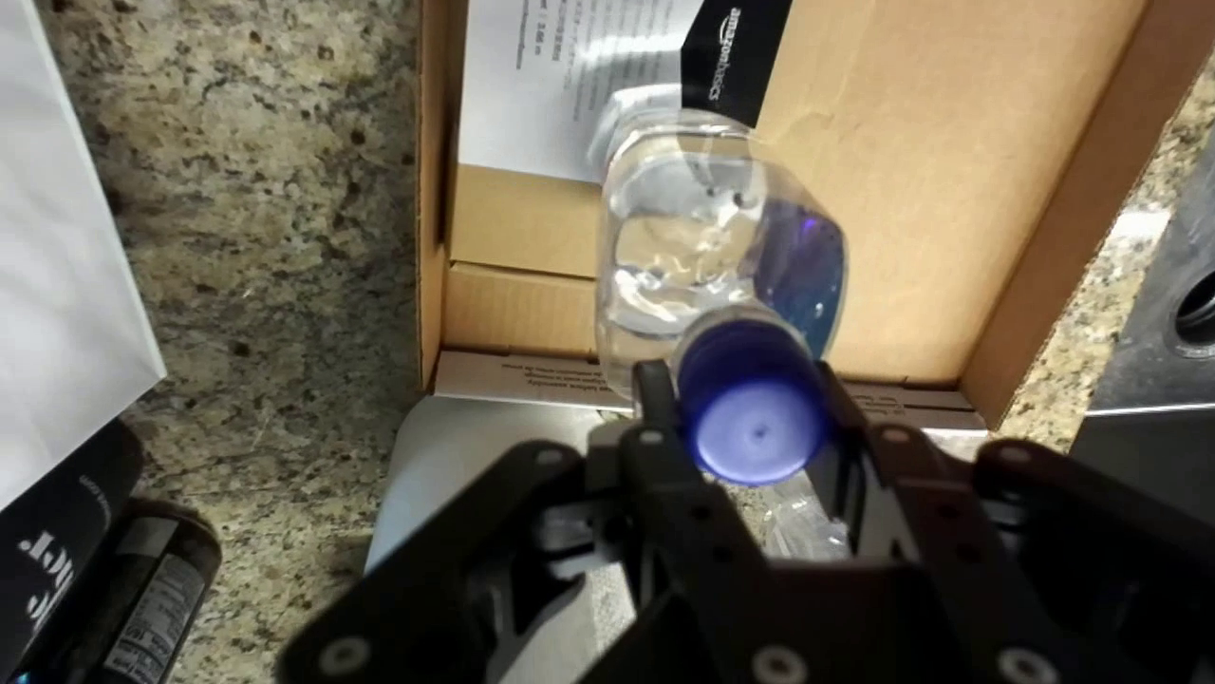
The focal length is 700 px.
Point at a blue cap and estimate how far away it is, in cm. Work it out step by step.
Position in the image: (757, 433)
Edges: (729, 321), (768, 482)
Size in pixels = √((768 - 729)² + (482 - 321)²) = 166 px
Actual size ≈ 3.6 cm
Depth = focal length × actual size / size in pixels = 700 × 3.6 / 166 = 15.2 cm
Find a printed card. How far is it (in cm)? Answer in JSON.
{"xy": [570, 105], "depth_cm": 29.2}
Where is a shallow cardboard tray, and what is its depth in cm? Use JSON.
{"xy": [1073, 228], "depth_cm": 35.7}
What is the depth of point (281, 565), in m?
0.452
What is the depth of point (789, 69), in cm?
29.7
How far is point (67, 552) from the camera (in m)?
0.328
